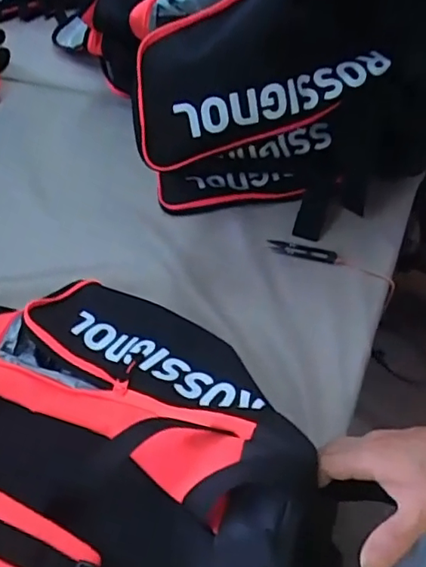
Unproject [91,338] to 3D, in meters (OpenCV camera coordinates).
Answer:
(-0.143, 0.064, 0.656)

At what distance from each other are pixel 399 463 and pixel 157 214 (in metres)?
0.515

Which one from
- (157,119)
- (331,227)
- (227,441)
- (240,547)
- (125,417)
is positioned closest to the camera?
(240,547)

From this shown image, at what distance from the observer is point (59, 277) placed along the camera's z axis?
31.04 inches

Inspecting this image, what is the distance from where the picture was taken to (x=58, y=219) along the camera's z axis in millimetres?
853

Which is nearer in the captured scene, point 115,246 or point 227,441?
point 227,441

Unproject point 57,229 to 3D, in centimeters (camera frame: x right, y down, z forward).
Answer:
(-23.7, -8.2, 84.6)

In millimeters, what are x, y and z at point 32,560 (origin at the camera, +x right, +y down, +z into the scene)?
(-141, 216, 440)

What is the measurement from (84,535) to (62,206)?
52.9cm

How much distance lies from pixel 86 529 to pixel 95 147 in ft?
2.042

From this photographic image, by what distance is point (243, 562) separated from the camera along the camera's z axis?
0.419 metres

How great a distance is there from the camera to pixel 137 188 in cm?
84.9

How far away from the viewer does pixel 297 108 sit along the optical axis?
660 mm

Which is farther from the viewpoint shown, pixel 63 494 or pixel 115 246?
pixel 115 246

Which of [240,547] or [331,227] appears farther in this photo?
[331,227]

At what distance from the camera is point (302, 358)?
0.707 metres

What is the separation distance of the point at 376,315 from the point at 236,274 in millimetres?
192

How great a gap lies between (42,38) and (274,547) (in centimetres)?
101.8

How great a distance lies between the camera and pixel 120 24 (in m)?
0.815

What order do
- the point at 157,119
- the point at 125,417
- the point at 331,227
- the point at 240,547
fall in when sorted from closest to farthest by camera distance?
the point at 240,547, the point at 125,417, the point at 157,119, the point at 331,227

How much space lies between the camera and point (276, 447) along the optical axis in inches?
18.54

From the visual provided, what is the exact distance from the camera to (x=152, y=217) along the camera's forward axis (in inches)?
32.76

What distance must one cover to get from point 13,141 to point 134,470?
66.5cm
